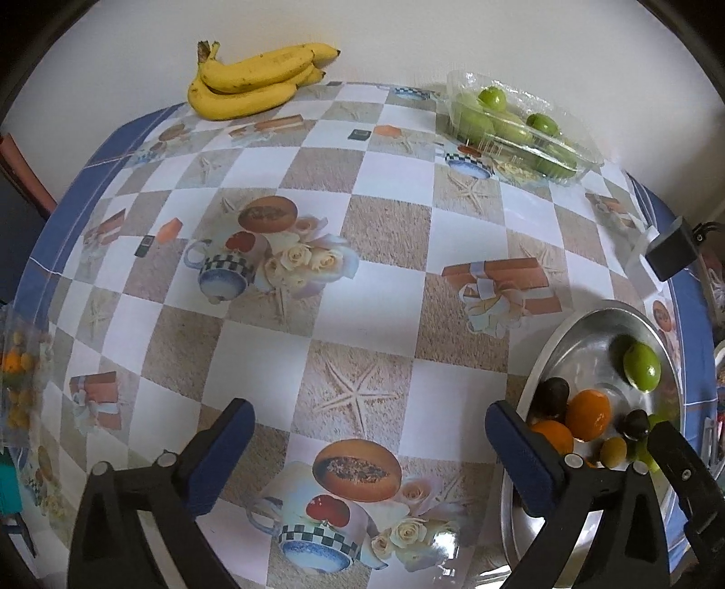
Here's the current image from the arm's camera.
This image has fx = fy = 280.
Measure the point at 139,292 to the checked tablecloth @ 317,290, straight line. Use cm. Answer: 17.0
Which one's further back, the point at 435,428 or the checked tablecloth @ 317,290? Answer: checked tablecloth @ 317,290
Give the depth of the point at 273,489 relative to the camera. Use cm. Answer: 14.3
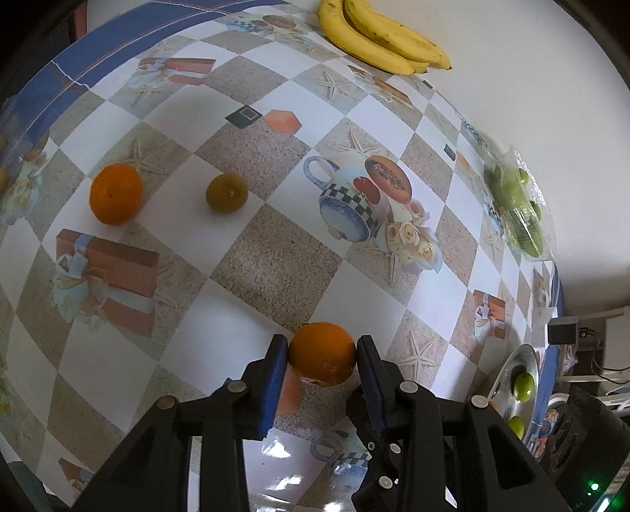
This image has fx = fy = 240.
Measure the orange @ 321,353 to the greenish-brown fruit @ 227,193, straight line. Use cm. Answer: 10.1
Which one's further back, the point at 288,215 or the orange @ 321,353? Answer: point at 288,215
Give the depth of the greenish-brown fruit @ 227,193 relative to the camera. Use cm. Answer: 12.5
